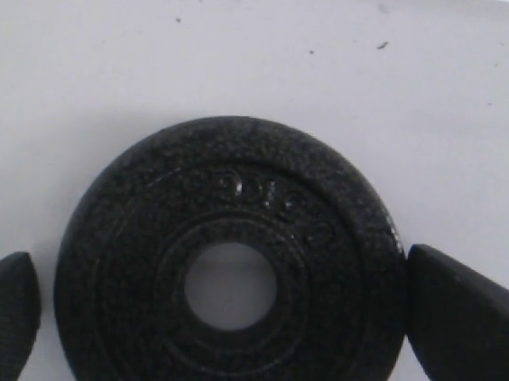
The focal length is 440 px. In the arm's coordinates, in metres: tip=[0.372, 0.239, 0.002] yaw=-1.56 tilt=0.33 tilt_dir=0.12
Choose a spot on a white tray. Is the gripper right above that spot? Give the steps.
White tray: at (202, 46)
Spot straight below the gripper: (224, 286)
Error right in the image ≈ -0.007 m
Error up in the image ≈ 0.065 m
Image right, in the arm's axes = (cos(yaw), sin(yaw)) = (cos(-1.56), sin(-1.56)) = (0.011, -1.000)
Image up, in the arm's axes = (-sin(yaw), cos(yaw)) = (1.000, 0.011)
Move = error right · image right + error up · image up = -0.007 · (0.011, -1.000) + 0.065 · (1.000, 0.011) = (0.065, 0.008) m
Goal = tip + move = (0.372, 0.239) + (0.065, 0.008) = (0.437, 0.247) m
Length of the move = √(0.065² + 0.008²) = 0.065 m
Lined up (within 0.02 m)? 0.065 ≥ 0.02, so no
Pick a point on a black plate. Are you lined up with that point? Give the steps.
Black plate: at (230, 270)
Spot straight below the gripper: (224, 286)
Error right in the image ≈ 0.002 m
Error up in the image ≈ 0.005 m
Image right, in the arm's axes = (cos(yaw), sin(yaw)) = (cos(-1.56), sin(-1.56)) = (0.011, -1.000)
Image up, in the arm's axes = (-sin(yaw), cos(yaw)) = (1.000, 0.011)
Move = error right · image right + error up · image up = 0.002 · (0.011, -1.000) + 0.005 · (1.000, 0.011) = (0.005, -0.002) m
Goal = tip + move = (0.372, 0.239) + (0.005, -0.002) = (0.377, 0.237) m
Length of the move = √(0.005² + (-0.002)²) = 0.005 m
Lined up (within 0.02 m)? 0.005 < 0.02, so yes
